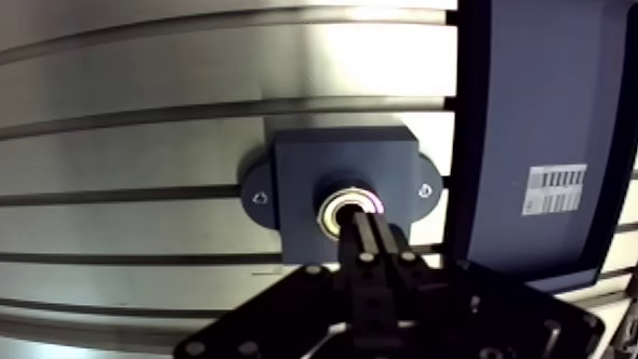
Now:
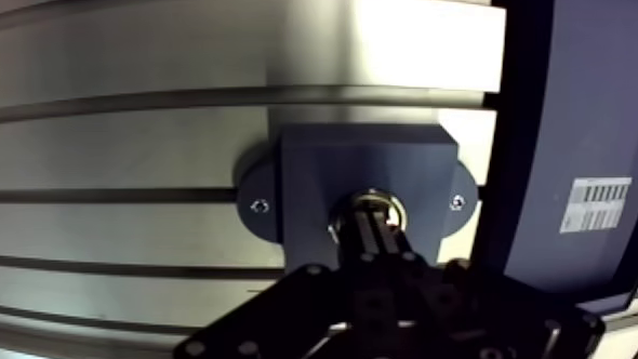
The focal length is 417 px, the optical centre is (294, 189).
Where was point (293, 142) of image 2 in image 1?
[284, 144]
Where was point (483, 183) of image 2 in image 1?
[448, 173]
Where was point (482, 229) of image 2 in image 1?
[450, 214]
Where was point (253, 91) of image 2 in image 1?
[250, 104]
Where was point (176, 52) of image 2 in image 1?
[187, 74]
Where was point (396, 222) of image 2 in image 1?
[372, 209]
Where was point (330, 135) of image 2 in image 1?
[314, 138]
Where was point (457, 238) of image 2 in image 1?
[426, 222]
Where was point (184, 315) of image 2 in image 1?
[195, 300]
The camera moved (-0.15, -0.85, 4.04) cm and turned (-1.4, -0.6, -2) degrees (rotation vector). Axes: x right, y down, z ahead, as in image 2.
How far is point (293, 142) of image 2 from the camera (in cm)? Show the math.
Same point in image 1: (284, 144)
Lens distortion: small
Corrected for the turn = (284, 144) rotated by (1.4, 0.6, 2) degrees = (290, 133)
Parallax in y = 133 - 142 = -9 px, too small to triangulate
Depth by eye ≈ 16.5 cm
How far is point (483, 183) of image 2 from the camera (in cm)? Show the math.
Same point in image 1: (448, 173)
Lens distortion: too large to triangulate
Depth by eye ≈ 19.9 cm
